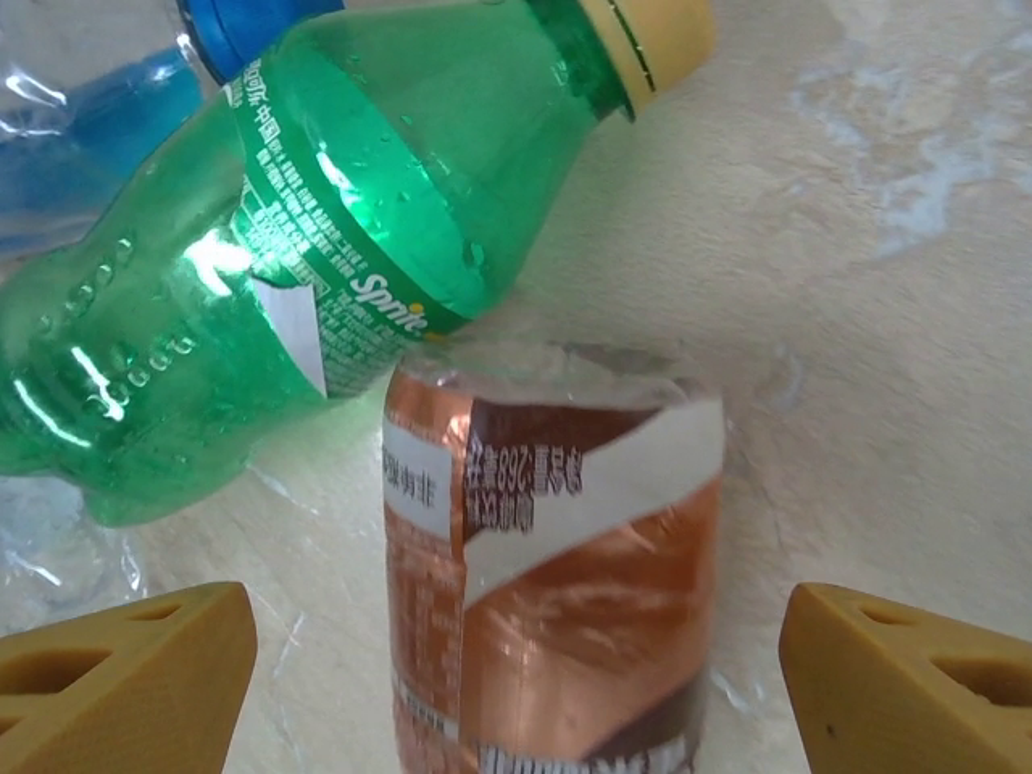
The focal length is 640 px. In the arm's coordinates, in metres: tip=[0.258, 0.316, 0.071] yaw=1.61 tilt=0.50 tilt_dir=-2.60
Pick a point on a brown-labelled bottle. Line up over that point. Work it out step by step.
Brown-labelled bottle: at (547, 595)
Spot straight below the gripper: (516, 612)
Gap right in the picture ≈ 0.006 m
Gap up in the picture ≈ 0.006 m
Picture right, in the arm's axes = (cos(yaw), sin(yaw)) = (cos(1.61), sin(1.61)) = (-0.039, 0.999)
Picture up, in the arm's axes = (-sin(yaw), cos(yaw)) = (-0.999, -0.039)
Move = gap right × picture right + gap up × picture up = 0.006 × (-0.039, 0.999) + 0.006 × (-0.999, -0.039) = (-0.006, 0.006) m
Goal = tip + move = (0.258, 0.316) + (-0.006, 0.006) = (0.252, 0.322) m
Length of the move = √((-0.006)² + 0.006²) = 0.008 m
Lined up to begin with (within 0.02 m)? 0.008 < 0.02, so yes
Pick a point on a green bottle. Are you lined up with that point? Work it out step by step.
Green bottle: at (324, 241)
Spot straight below the gripper: (516, 612)
Gap right in the picture ≈ -0.030 m
Gap up in the picture ≈ 0.055 m
Picture right, in the arm's axes = (cos(yaw), sin(yaw)) = (cos(1.61), sin(1.61)) = (-0.039, 0.999)
Picture up, in the arm's axes = (-sin(yaw), cos(yaw)) = (-0.999, -0.039)
Move = gap right × picture right + gap up × picture up = -0.030 × (-0.039, 0.999) + 0.055 × (-0.999, -0.039) = (-0.054, -0.032) m
Goal = tip + move = (0.258, 0.316) + (-0.054, -0.032) = (0.204, 0.284) m
Length of the move = √((-0.054)² + (-0.032)²) = 0.063 m
Lined up (within 0.02 m)? 0.063 ≥ 0.02, so no
